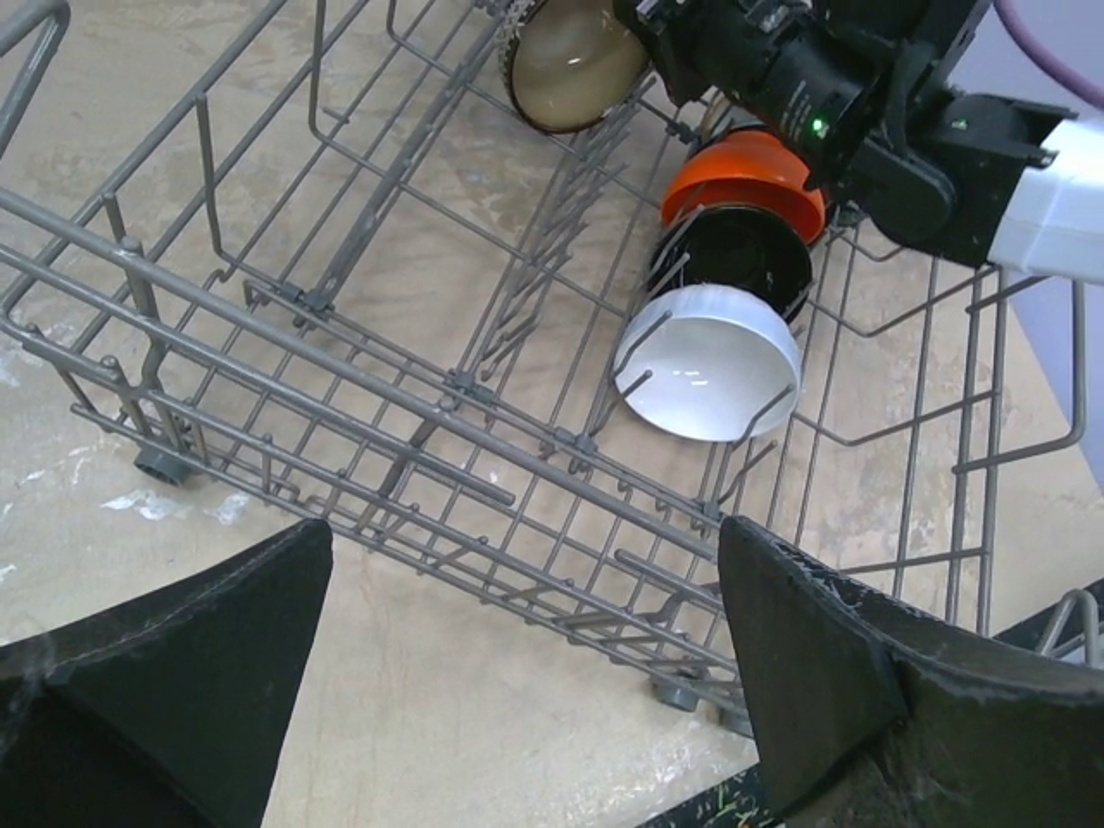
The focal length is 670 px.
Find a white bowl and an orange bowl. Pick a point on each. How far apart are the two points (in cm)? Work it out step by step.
White bowl: pixel (721, 354), depth ≈ 45.4 cm
Orange bowl: pixel (746, 168), depth ≈ 43.8 cm
Gap across the image ≈ 12.1 cm
Depth gap = 45.4 − 43.8 = 1.6 cm
Straight-line distance = √(gap across the image² + depth gap²) = √(12.1² + 1.6²) = 12.2 cm
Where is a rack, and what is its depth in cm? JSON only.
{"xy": [363, 173], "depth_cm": 47.7}
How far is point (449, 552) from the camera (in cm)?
41.8
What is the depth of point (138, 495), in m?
0.363
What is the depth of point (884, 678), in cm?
7.4
